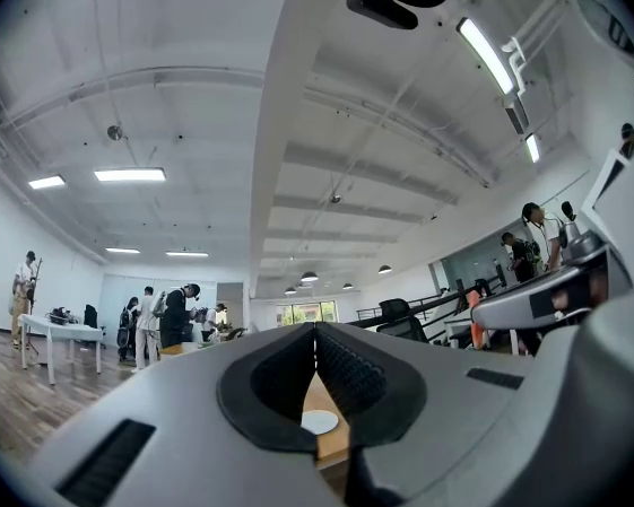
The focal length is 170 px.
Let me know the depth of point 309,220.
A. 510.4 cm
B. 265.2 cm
A. 510.4 cm
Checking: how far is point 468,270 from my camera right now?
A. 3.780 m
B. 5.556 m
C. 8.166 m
B. 5.556 m
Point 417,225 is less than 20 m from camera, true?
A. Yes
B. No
A. Yes
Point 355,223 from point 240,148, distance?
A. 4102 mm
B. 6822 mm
A. 4102 mm
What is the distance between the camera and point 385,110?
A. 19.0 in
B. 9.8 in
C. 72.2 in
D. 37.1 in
C. 72.2 in
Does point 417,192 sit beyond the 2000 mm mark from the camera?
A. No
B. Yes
B. Yes
